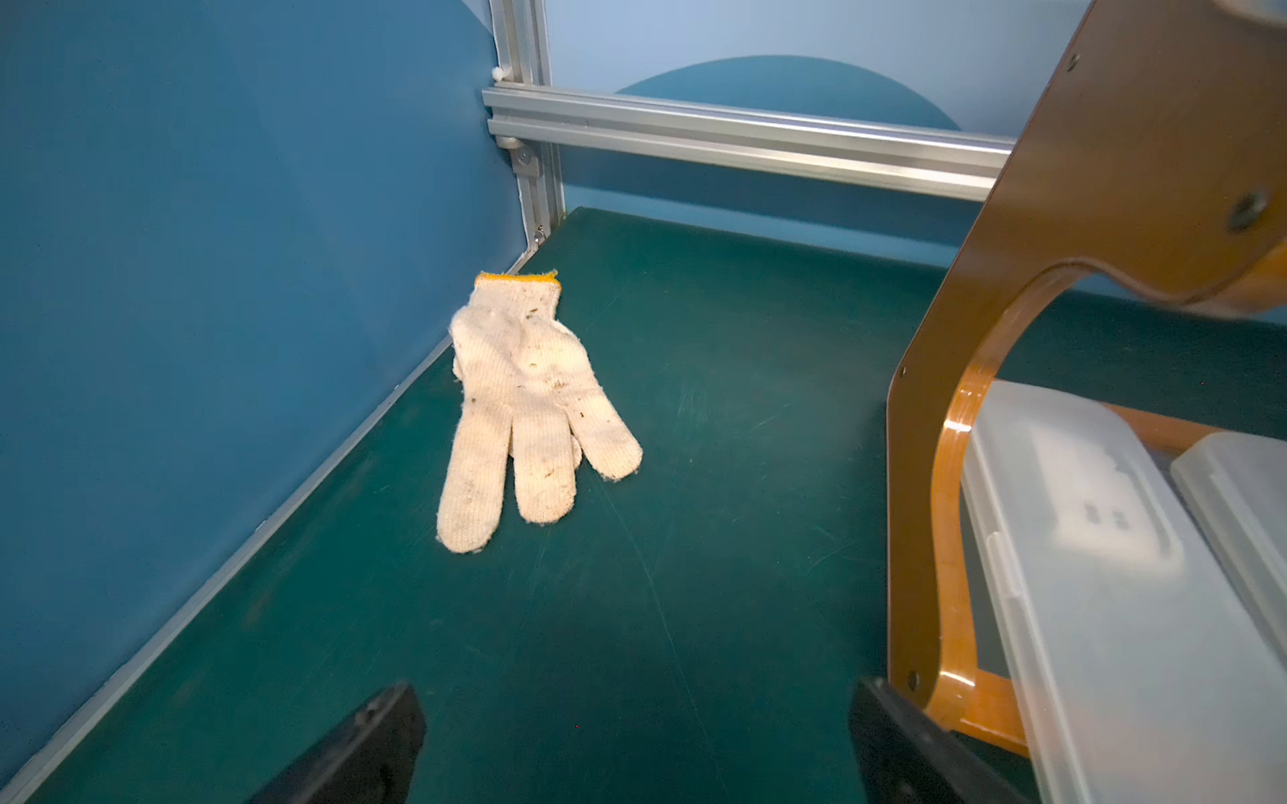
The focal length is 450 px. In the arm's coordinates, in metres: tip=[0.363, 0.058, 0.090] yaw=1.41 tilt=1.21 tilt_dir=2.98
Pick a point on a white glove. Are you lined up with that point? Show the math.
White glove: at (529, 403)
Spot straight below the gripper: (632, 761)
Error right in the image: about -0.057 m
Error up in the image: about 0.149 m
Image right, in the arm's axes = (cos(yaw), sin(yaw)) = (cos(1.41), sin(1.41)) = (0.160, 0.987)
Image up, in the arm's axes = (-sin(yaw), cos(yaw)) = (-0.987, 0.160)
Move = error right * image right + error up * image up = -0.057 * (0.160, 0.987) + 0.149 * (-0.987, 0.160) = (-0.156, -0.032) m
New position = tip + move = (0.363, 0.058) + (-0.156, -0.032) = (0.207, 0.026) m
Distance to move = sqrt((-0.156)^2 + (-0.032)^2) = 0.159 m
Lined up (within 0.02 m)? 0.159 >= 0.02, so no
